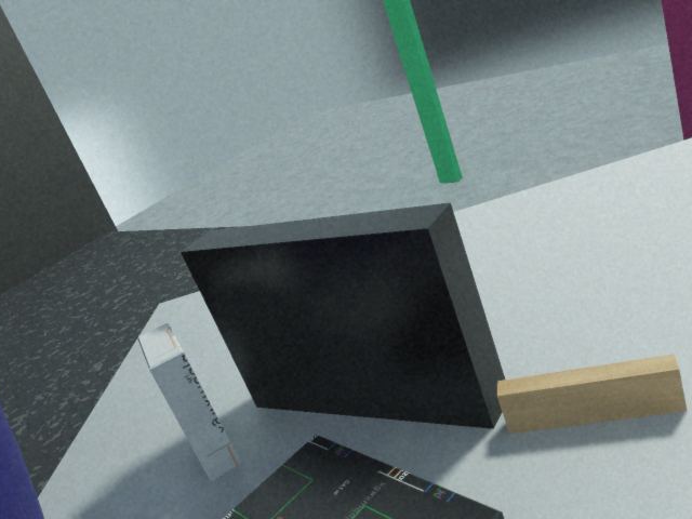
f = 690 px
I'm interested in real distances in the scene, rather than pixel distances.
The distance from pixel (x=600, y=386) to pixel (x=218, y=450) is 0.165 m.
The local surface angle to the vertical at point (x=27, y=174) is 0 degrees.
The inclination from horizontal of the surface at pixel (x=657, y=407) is 90 degrees.
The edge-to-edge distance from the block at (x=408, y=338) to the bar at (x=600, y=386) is 0.004 m.
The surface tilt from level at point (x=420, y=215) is 0 degrees.
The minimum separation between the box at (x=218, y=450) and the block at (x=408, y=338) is 0.019 m.
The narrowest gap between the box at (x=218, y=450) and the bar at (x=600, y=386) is 0.122 m.
